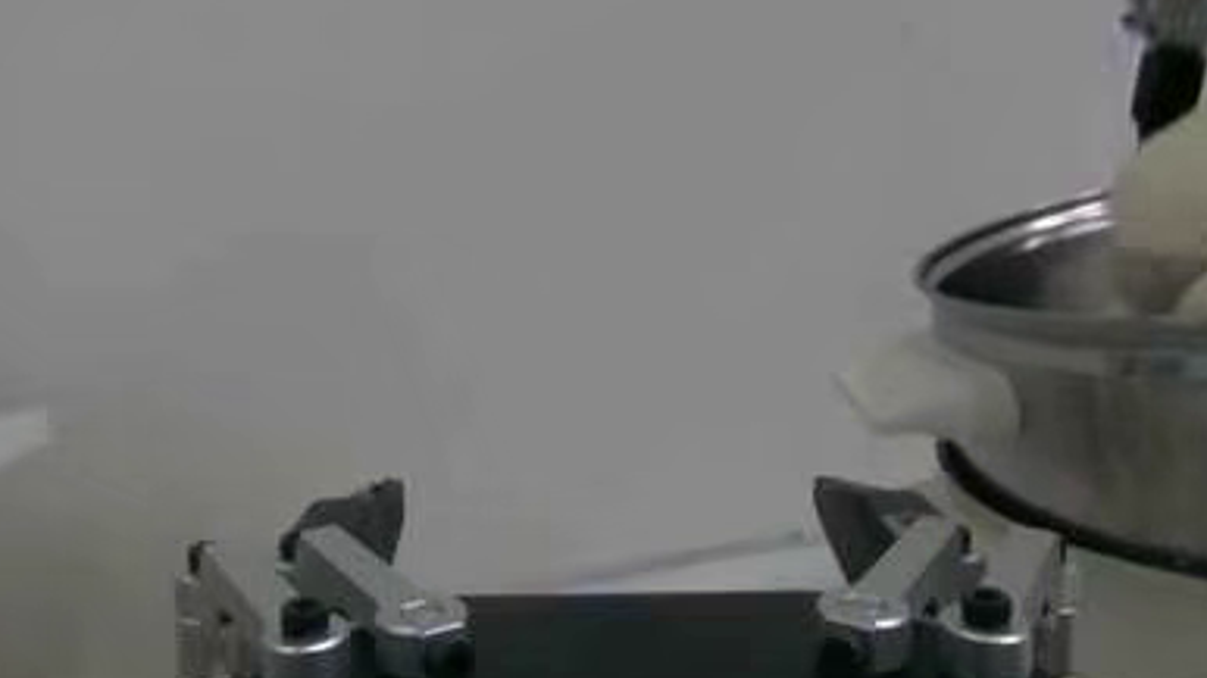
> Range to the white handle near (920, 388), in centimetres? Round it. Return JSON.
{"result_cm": 34}
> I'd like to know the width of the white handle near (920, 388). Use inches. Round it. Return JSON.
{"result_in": 2}
